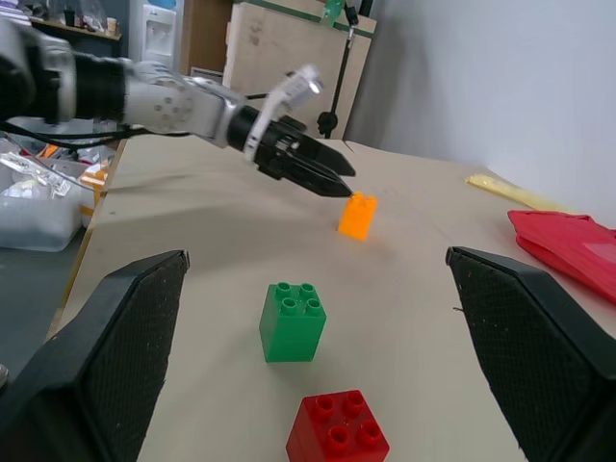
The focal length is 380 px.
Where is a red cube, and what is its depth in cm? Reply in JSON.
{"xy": [337, 428], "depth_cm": 16.2}
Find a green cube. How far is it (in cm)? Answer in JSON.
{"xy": [294, 317], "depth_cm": 22.5}
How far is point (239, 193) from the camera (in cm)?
44.0
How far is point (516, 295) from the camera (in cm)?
7.3
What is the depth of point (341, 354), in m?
0.256
